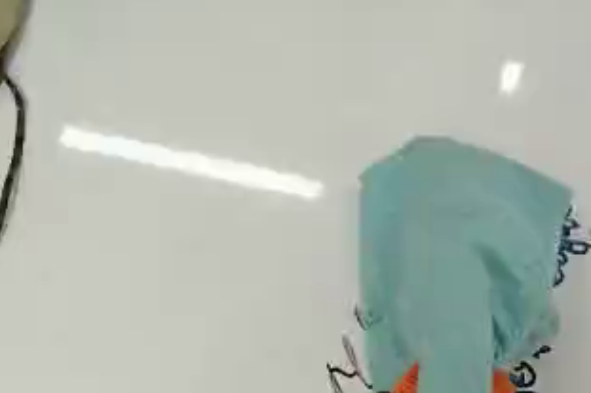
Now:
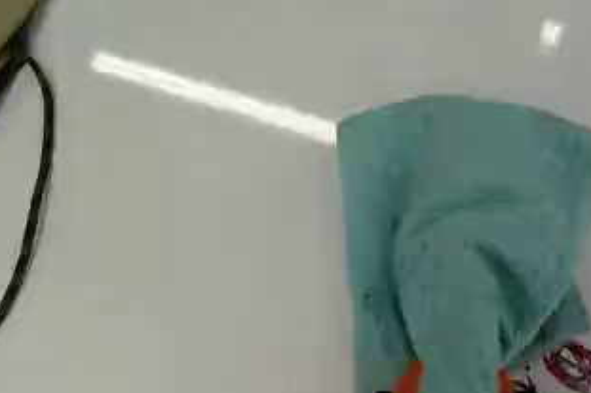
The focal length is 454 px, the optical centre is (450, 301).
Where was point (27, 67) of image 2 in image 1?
[4, 85]
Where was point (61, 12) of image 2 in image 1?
[32, 41]
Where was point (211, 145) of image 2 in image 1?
[154, 128]
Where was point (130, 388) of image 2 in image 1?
[85, 323]
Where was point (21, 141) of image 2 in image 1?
out of view
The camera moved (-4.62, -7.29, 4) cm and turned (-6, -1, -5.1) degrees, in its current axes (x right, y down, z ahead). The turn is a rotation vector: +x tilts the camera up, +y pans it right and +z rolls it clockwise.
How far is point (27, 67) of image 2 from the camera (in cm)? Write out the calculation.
In image 1: (4, 85)
Lens distortion: too large to triangulate
Depth ~ 24.0 cm
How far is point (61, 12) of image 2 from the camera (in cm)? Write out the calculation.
In image 1: (32, 41)
Lens distortion: too large to triangulate
Depth ~ 24.5 cm
